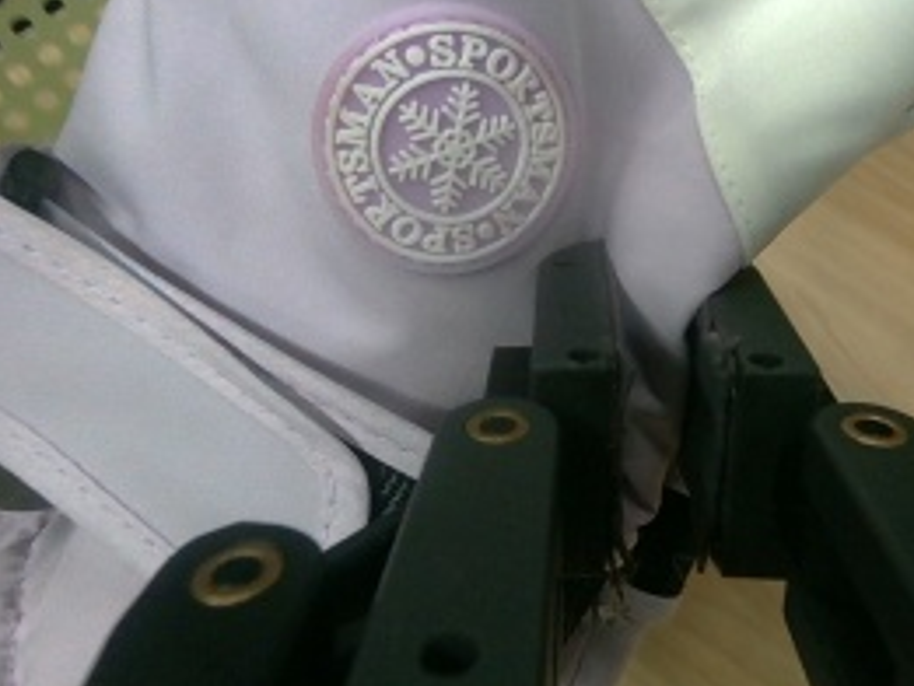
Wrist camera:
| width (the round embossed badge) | 3.0 centimetres. |
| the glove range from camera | 8.8 centimetres. |
